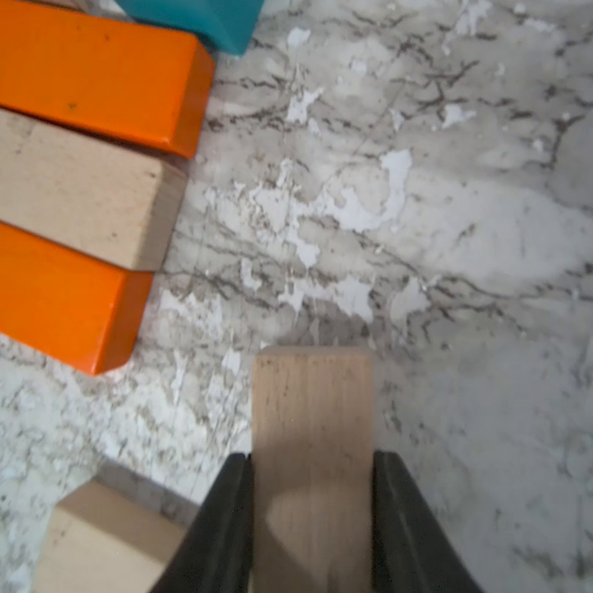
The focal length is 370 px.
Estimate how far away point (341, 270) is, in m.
0.103
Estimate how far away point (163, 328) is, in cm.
11.1
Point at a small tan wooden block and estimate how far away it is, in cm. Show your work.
Position in the image: (62, 184)
Opposite edges: (22, 228), (56, 125)
Apparent size = sqrt((56 - 22)^2 + (228 - 125)^2) = 108 px
Real size: about 2.8 cm
Depth = focal length * real size / apparent size = 370 * 2.8 / 108 = 9.6 cm
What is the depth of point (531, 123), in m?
0.097
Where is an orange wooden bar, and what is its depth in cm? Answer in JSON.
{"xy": [47, 295], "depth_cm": 10.2}
